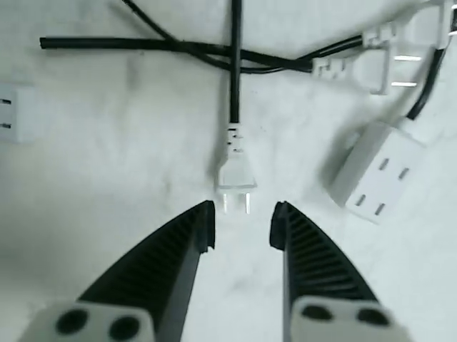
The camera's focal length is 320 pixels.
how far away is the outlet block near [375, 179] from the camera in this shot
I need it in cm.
16.3 cm
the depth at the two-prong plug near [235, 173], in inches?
7.0 in
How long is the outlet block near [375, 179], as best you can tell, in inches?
1.8 in
